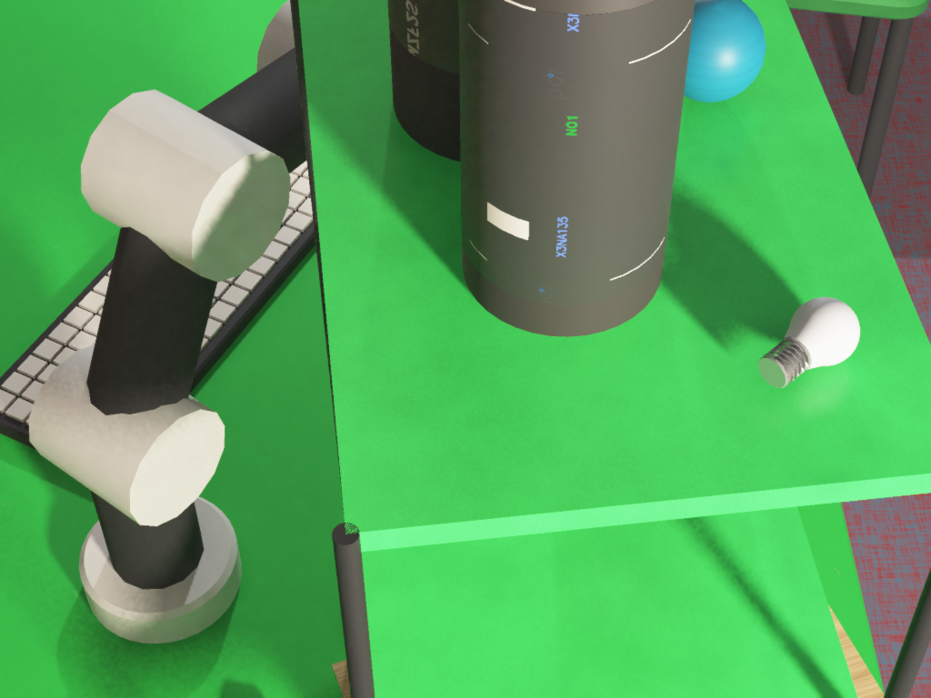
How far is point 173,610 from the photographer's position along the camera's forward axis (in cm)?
106.4

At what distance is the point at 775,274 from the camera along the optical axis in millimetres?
550

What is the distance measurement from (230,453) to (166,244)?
32.1 centimetres

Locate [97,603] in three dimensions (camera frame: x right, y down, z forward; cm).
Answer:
(-24.2, 16.7, 107.2)

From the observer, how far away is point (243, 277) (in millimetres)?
1291

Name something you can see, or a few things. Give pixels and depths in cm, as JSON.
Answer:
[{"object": "bulb", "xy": [812, 341], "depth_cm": 50.6}]

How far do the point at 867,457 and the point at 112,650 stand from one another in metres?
0.71

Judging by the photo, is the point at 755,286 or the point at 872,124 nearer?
the point at 755,286

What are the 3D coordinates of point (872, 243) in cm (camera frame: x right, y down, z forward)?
(14.0, -3.6, 55.9)

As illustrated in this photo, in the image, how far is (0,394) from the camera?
121.1cm

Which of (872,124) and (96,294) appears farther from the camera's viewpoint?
(872,124)

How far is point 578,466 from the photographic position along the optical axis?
0.50m

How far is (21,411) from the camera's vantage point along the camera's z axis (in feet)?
3.94

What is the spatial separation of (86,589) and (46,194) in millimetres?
433

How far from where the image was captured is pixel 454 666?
654 mm

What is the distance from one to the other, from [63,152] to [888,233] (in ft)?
4.73

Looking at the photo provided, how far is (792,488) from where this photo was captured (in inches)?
19.29

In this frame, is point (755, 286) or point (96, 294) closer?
point (755, 286)
